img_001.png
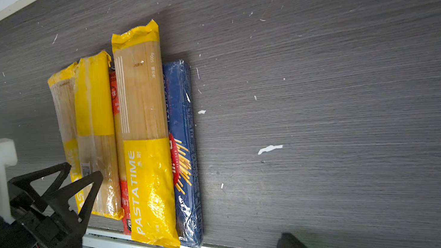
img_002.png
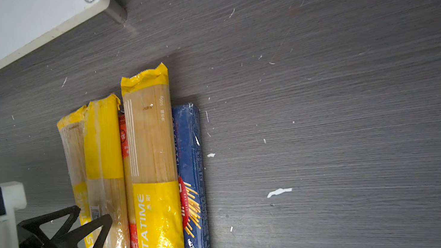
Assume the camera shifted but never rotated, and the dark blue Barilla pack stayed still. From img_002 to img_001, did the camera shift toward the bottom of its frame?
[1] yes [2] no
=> 1
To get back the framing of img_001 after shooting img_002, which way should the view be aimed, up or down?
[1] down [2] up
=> 1
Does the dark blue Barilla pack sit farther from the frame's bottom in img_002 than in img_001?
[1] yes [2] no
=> 2
